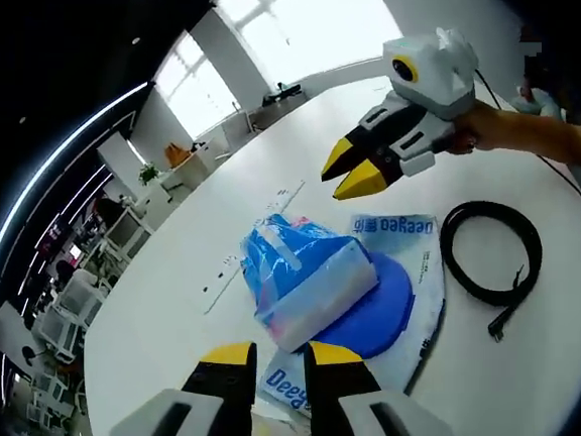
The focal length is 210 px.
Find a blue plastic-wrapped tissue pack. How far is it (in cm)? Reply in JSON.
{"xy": [306, 273], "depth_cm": 15.2}
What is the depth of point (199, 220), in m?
0.56
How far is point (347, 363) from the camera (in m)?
0.08
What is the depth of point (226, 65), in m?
2.15
